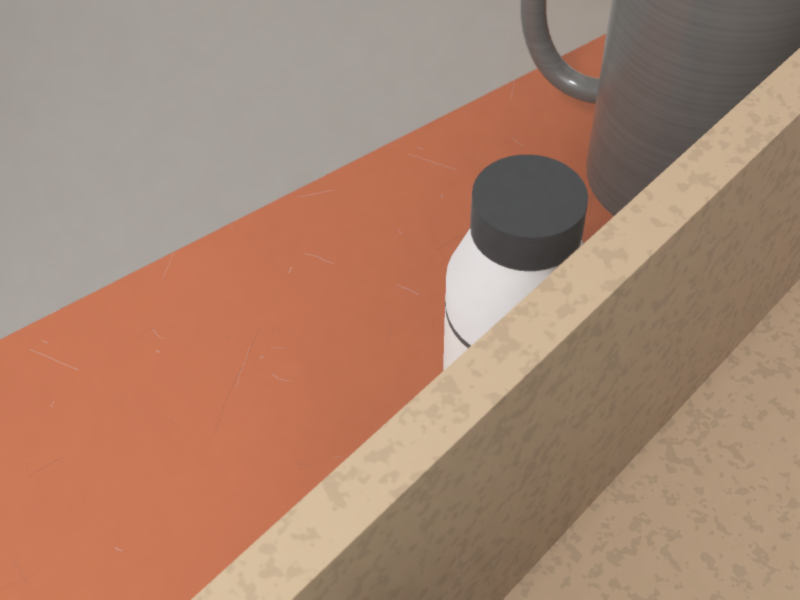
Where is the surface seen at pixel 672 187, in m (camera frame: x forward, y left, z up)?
(0.282, -0.067, 0.028)

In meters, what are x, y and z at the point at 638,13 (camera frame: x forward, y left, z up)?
(0.373, -0.077, 0.093)

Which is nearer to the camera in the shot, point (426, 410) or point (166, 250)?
point (426, 410)

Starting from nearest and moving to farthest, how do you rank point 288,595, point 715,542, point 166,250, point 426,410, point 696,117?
point 288,595 < point 426,410 < point 715,542 < point 696,117 < point 166,250

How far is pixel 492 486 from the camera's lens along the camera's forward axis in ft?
0.89

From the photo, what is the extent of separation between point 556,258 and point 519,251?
0.035 ft

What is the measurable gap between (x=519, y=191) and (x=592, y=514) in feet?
0.38

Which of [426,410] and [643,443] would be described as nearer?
[426,410]

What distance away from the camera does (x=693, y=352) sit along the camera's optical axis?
353 mm

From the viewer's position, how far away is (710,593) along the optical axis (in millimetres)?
340

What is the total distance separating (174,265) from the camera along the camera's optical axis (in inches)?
16.83

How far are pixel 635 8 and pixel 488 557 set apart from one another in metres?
0.18

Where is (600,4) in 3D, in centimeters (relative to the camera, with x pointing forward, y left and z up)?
(161.7, -28.2, 41.5)

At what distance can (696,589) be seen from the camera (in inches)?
13.41

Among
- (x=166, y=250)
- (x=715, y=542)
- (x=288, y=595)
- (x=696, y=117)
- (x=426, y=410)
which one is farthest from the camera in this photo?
(x=166, y=250)

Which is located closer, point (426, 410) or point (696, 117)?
point (426, 410)

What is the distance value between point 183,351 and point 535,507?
5.89 inches

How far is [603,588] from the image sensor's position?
34.1cm

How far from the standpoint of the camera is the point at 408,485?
23.1cm

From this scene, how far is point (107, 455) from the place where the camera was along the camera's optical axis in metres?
0.38

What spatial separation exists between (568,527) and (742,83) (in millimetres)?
153

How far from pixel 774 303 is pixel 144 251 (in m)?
1.03

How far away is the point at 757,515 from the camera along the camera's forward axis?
1.167 ft
